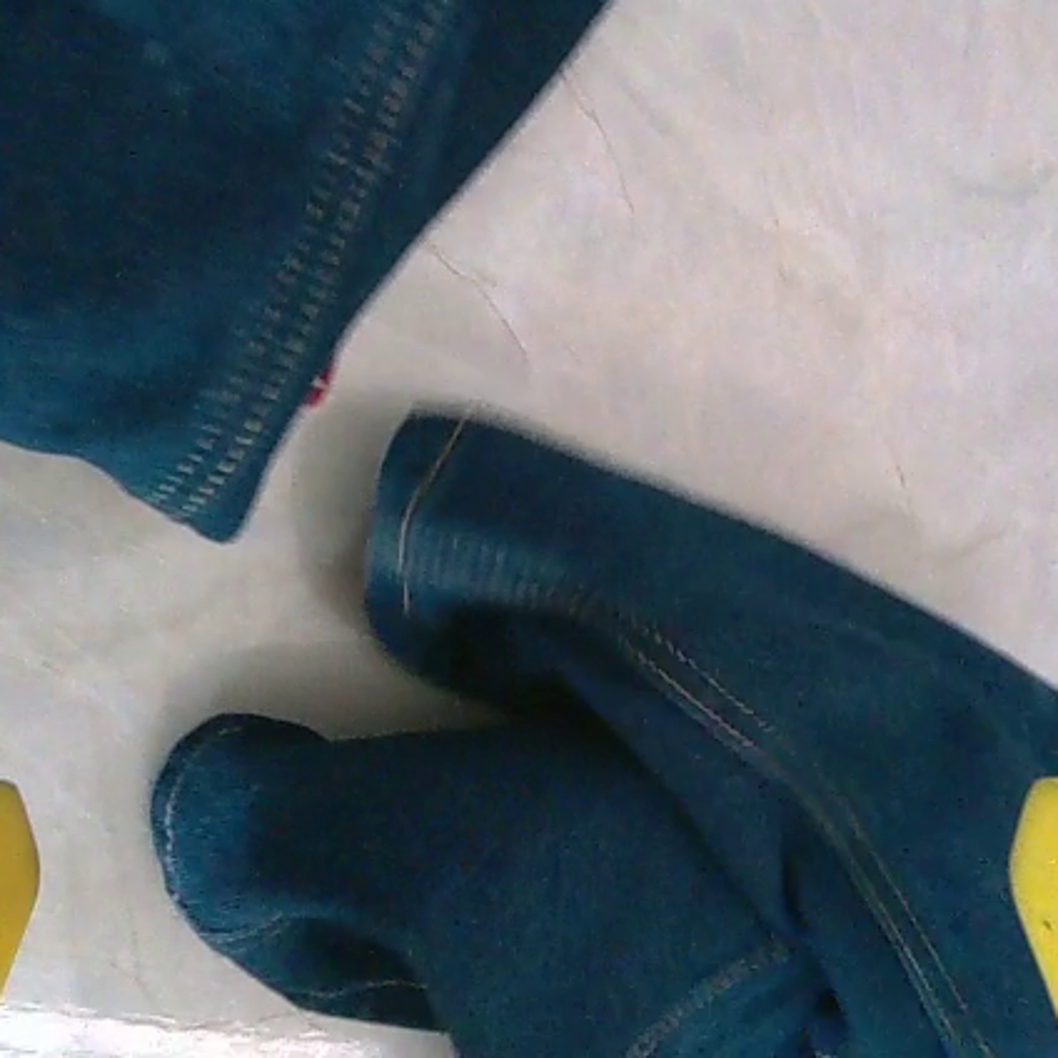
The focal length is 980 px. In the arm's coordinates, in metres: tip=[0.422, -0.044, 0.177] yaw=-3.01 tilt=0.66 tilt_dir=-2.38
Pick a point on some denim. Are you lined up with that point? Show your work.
Denim: at (93, 135)
Where the gripper would land, going straight down: (157, 571)
Error right in the image ≈ -0.021 m
Error up in the image ≈ 0.079 m
Image right, in the arm's axes = (cos(yaw), sin(yaw)) = (cos(-3.01), sin(-3.01)) = (-0.991, -0.131)
Image up, in the arm's axes = (-sin(yaw), cos(yaw)) = (0.131, -0.991)
Move = error right × image right + error up × image up = -0.021 × (-0.991, -0.131) + 0.079 × (0.131, -0.991) = (0.031, -0.076) m
Target = tip + move = (0.422, -0.044) + (0.031, -0.076) = (0.453, -0.120) m
Length of the move = √(0.031² + (-0.076)²) = 0.082 m
Lined up (within 0.02 m)? 0.082 ≥ 0.02, so no
